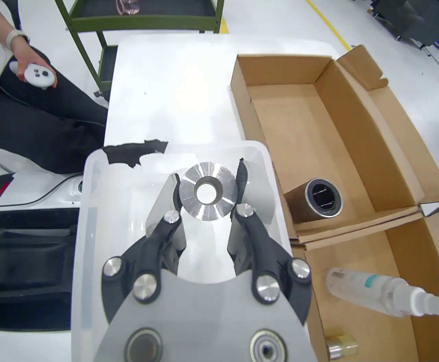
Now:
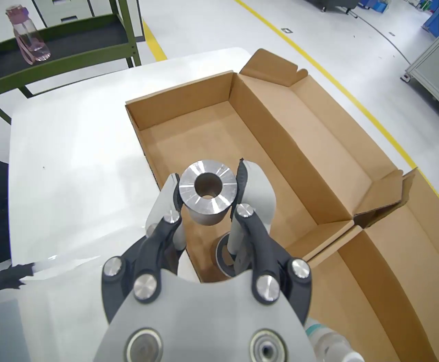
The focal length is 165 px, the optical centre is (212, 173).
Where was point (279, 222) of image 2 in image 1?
[342, 198]
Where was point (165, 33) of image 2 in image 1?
[236, 21]
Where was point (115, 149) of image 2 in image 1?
[209, 96]
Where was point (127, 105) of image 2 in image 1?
[238, 57]
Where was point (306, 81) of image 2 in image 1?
[384, 91]
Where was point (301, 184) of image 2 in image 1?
[372, 171]
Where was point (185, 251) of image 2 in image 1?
hidden
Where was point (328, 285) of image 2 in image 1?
[374, 265]
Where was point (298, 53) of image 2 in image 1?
hidden
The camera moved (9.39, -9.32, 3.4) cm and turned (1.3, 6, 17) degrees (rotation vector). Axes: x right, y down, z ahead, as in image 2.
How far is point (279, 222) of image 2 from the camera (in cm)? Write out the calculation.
In image 1: (342, 198)
Lens distortion: too large to triangulate
Depth by eye ≈ 26.3 cm
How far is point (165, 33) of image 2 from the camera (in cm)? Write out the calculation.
In image 1: (236, 21)
Lens distortion: too large to triangulate
Depth by eye ≈ 157.4 cm
